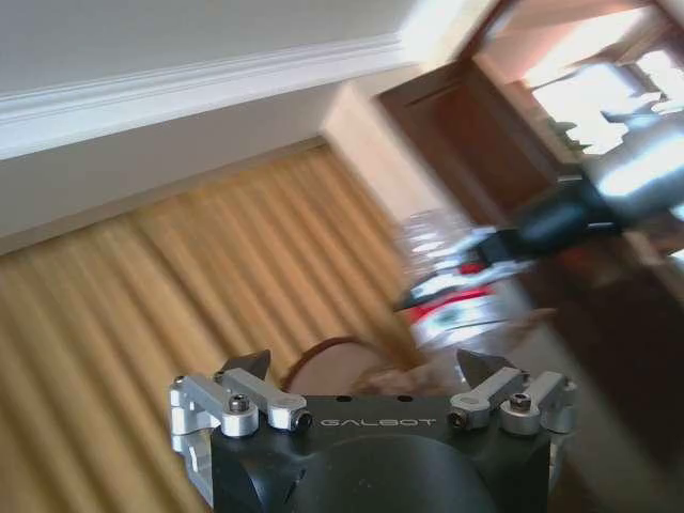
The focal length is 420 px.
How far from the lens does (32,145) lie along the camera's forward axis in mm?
1111

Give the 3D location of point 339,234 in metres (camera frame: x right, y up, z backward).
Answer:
(-0.023, 0.133, -2.060)

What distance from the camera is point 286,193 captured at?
6.707 feet

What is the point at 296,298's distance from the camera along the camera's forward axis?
1.840 meters

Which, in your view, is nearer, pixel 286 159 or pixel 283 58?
pixel 283 58

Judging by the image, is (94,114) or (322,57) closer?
(94,114)

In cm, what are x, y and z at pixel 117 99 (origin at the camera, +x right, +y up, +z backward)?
(-67.9, 48.4, -125.0)

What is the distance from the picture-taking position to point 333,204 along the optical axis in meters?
2.106

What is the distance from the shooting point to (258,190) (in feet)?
6.549

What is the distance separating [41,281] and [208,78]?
92.1 cm

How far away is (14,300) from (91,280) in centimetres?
23.3

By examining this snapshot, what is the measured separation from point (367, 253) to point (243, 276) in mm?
618

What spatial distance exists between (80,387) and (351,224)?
4.209 feet

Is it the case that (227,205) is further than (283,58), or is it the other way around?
(227,205)

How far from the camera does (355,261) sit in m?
2.026

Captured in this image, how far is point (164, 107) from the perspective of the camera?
1316 millimetres

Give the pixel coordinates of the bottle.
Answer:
[448, 288]

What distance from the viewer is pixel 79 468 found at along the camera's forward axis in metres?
1.258
